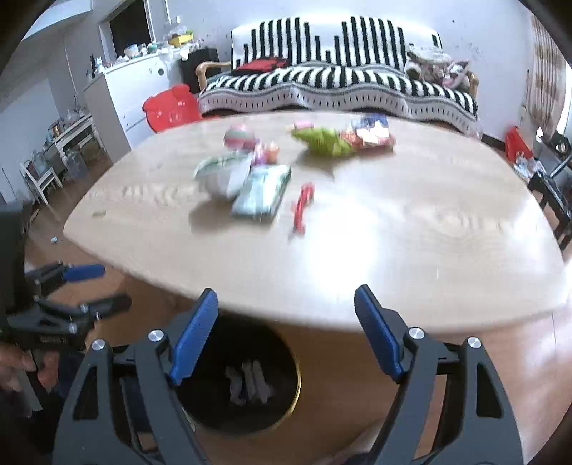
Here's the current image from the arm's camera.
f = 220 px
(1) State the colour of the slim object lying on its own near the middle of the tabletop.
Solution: The slim object is red.
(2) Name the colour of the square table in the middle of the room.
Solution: The table in the middle is rounded rather than square, and its top is pale beige.
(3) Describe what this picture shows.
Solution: A gripper with blue-lined fingers faces a pale table holding a few colourful items, in a room with a covered sofa against the far wall.
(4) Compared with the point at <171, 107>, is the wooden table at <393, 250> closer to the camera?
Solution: Yes
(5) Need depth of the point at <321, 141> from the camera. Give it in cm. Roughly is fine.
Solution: That's 32 cm.
